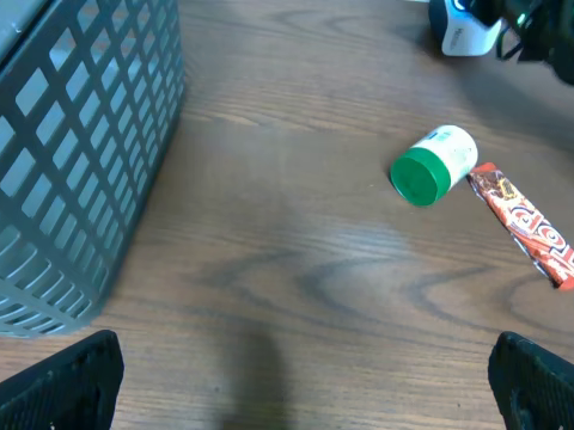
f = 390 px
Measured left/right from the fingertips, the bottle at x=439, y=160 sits 148 mm right.
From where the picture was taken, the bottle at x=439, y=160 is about 419 mm away.
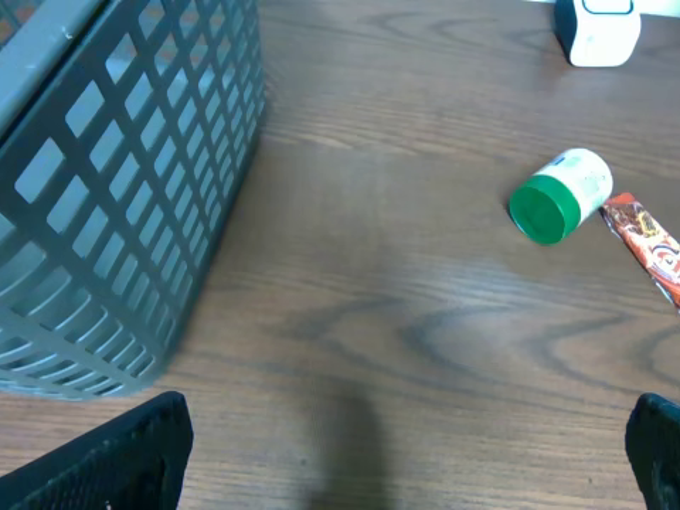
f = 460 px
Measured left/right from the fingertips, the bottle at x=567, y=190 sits 148 mm right.
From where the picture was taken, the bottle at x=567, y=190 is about 420 mm away.
